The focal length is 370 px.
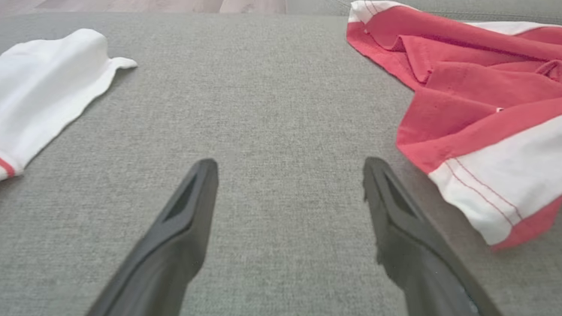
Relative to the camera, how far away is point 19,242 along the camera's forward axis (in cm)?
15.9

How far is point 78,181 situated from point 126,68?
0.12m

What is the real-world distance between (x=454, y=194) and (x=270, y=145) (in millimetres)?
97

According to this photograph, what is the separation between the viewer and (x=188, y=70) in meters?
0.27

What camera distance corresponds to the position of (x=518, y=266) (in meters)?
0.16

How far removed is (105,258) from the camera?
0.507ft

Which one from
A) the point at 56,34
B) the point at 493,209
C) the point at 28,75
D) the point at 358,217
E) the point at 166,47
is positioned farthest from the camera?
the point at 56,34

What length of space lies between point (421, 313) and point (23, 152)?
20.8 centimetres

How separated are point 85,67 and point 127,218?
0.435 ft

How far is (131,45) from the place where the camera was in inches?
12.10

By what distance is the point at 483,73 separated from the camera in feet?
0.70

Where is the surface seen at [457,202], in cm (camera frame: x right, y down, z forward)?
(7.5, 1.9, 15.4)

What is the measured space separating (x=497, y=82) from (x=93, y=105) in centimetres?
24.6

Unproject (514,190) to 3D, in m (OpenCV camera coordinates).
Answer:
(0.096, 0.013, 0.148)

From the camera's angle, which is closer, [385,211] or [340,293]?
[385,211]

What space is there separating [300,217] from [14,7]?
5.723 ft

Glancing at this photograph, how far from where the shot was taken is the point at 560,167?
0.15 meters

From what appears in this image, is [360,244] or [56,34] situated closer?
[360,244]

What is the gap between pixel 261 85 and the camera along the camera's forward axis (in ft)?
0.82

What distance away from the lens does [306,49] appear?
303 mm

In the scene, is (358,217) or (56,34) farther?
(56,34)

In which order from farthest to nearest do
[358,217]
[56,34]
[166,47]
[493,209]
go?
1. [56,34]
2. [166,47]
3. [358,217]
4. [493,209]

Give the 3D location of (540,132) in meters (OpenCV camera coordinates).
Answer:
(0.118, -0.012, 0.162)
